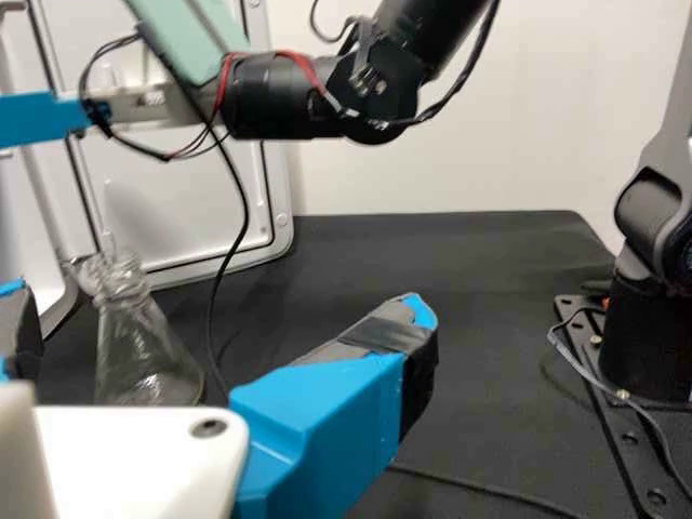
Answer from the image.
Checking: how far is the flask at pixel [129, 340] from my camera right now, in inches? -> about 14.1 inches
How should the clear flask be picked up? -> Grip it gently and keep it upright, since it looks breakable.
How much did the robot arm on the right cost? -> I can't tell its price from the photo.
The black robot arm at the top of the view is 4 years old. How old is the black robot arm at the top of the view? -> It is 4 years old.
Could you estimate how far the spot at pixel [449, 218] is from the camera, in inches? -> about 30.2 inches
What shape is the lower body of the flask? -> It is cone-shaped, wide at the bottom and narrowing toward the neck.
